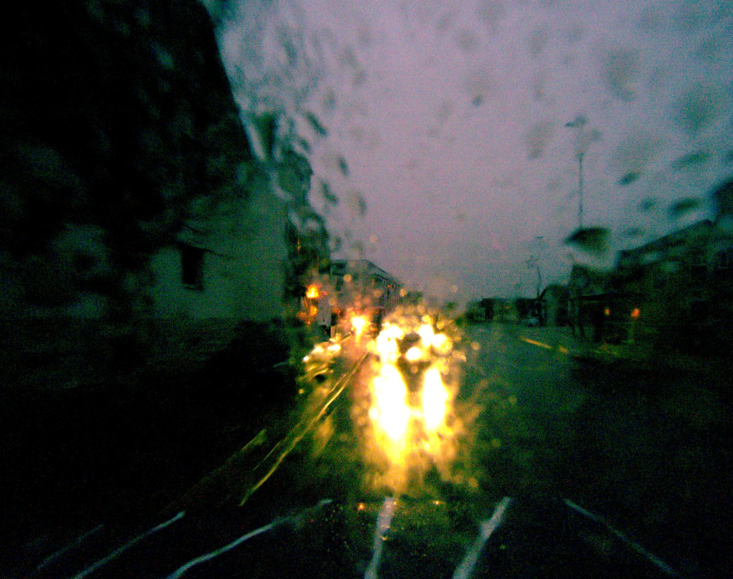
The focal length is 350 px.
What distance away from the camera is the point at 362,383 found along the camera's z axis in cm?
893

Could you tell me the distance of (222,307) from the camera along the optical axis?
437 inches

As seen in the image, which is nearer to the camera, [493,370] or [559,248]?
[493,370]

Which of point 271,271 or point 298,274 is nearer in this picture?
point 298,274

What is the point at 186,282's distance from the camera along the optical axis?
10.3 m

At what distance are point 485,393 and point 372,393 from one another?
98.7 inches

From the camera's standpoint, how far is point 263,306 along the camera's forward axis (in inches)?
651

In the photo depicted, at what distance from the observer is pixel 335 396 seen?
7413 mm

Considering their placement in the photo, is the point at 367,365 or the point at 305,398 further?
the point at 367,365

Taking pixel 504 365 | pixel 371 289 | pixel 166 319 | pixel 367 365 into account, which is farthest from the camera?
pixel 371 289

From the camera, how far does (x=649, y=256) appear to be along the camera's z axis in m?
42.8

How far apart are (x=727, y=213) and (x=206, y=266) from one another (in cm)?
3583

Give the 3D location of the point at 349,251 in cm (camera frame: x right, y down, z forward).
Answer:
(-53, -122, 1177)

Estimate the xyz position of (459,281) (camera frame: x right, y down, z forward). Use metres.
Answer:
(5.74, -0.47, 21.13)

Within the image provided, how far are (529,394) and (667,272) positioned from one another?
4513cm

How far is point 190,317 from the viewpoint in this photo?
9.63 meters

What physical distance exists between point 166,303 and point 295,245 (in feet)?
34.9

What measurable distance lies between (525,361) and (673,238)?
45.1 metres

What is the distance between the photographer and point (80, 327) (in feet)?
21.9

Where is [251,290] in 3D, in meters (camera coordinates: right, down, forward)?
(-5.32, 0.12, 16.69)

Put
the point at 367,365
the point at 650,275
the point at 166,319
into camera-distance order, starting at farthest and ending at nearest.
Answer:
the point at 650,275, the point at 367,365, the point at 166,319

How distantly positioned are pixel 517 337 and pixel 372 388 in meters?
16.6

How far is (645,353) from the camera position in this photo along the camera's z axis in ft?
29.0
